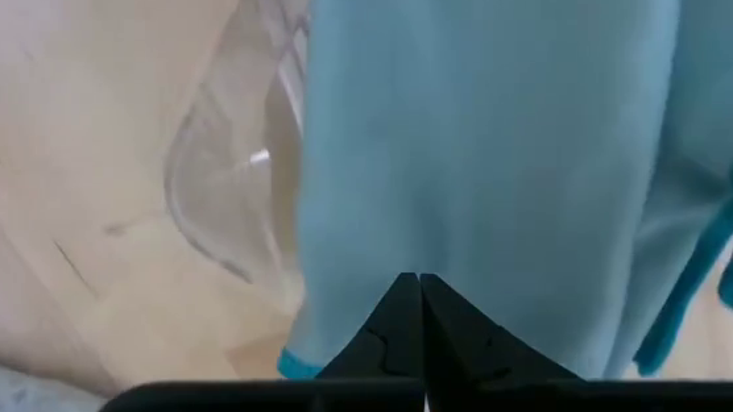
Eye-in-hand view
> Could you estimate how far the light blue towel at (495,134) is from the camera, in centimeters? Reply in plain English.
The distance between the lens and the light blue towel at (495,134) is 12.5 cm.
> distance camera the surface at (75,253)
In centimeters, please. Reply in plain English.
The estimated depth of the surface at (75,253) from the camera is 15.4 cm.
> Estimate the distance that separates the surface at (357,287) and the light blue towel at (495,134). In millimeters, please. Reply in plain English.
The segment joining the surface at (357,287) and the light blue towel at (495,134) has a length of 64 mm.
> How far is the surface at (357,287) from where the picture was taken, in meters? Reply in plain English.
Looking through the camera, the surface at (357,287) is about 0.138 m away.
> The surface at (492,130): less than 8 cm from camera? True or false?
false
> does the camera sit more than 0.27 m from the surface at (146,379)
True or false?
false
